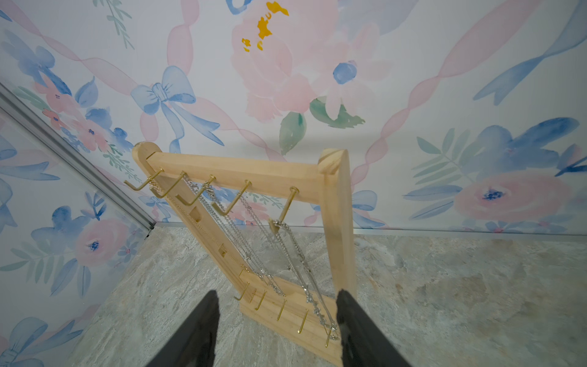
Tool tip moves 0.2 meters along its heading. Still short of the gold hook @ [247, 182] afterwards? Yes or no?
no
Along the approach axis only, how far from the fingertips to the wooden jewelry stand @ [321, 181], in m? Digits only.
0.045
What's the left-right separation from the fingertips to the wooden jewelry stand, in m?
right: 0.023
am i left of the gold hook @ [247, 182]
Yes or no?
no
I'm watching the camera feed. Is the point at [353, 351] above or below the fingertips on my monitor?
below
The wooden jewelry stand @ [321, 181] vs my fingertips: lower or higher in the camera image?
higher
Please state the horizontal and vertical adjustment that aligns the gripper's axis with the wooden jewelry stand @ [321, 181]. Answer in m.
right: 0.023 / up: 0.035
